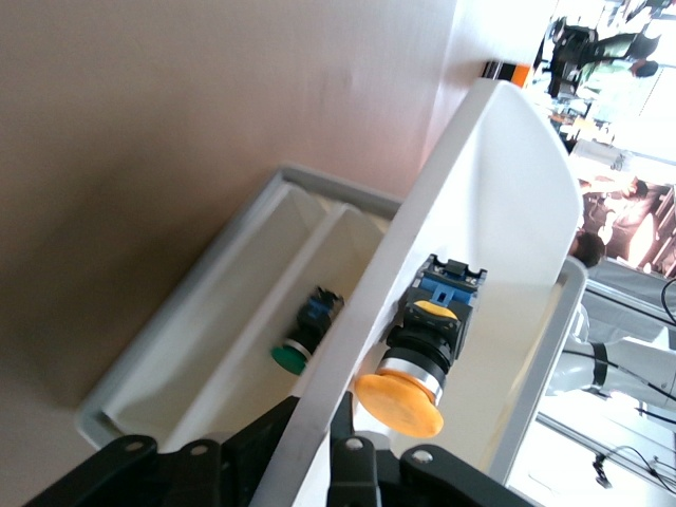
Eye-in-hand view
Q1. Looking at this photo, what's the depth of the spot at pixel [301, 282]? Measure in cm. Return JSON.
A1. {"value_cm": 35.1}

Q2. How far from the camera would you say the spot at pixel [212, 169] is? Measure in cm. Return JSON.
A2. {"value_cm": 33.9}

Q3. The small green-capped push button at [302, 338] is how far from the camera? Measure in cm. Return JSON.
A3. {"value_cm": 36.2}

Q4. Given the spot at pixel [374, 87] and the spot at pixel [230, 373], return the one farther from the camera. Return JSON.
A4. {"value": "spot at pixel [374, 87]"}

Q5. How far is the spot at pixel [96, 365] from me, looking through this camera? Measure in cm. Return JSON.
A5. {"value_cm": 31.7}

